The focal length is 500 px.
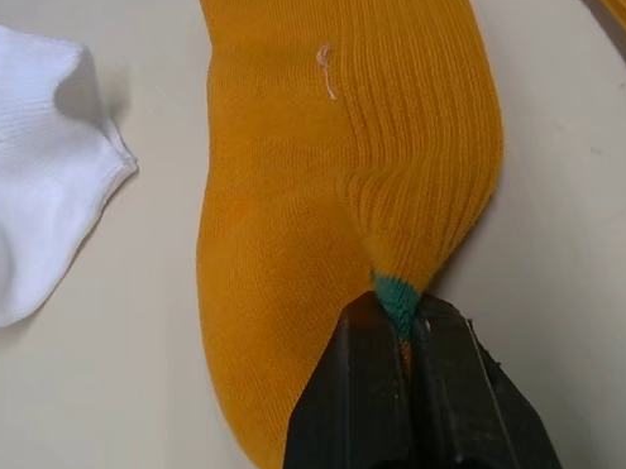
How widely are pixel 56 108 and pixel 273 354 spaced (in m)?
0.112

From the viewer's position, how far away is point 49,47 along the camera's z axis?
161 millimetres

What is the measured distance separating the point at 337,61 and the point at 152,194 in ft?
0.278

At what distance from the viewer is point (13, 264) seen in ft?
0.576

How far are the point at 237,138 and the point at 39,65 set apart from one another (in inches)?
2.86

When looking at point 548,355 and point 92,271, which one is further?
point 92,271

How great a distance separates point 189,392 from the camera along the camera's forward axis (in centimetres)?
13.3

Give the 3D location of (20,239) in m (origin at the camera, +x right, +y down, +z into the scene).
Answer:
(-0.100, 0.002, 0.178)

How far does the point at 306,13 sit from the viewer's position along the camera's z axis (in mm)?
139

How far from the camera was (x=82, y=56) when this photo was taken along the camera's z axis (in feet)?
0.527

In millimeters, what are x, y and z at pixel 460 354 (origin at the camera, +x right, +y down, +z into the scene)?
(21, 17, 69)

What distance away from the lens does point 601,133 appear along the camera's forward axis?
104 millimetres

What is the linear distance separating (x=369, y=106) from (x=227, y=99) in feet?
0.154

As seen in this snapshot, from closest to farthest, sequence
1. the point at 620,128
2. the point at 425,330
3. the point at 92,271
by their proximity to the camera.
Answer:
the point at 425,330 < the point at 620,128 < the point at 92,271

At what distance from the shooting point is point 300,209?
0.110m

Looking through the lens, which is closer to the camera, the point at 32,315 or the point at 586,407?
the point at 586,407

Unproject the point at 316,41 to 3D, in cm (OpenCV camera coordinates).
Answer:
(0.1, -5.0, 13.2)

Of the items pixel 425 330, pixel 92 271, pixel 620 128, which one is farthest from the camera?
pixel 92 271

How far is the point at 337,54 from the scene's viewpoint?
0.415 ft

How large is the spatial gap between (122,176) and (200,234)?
2.61 inches

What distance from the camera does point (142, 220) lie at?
173 mm

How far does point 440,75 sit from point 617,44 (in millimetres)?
42
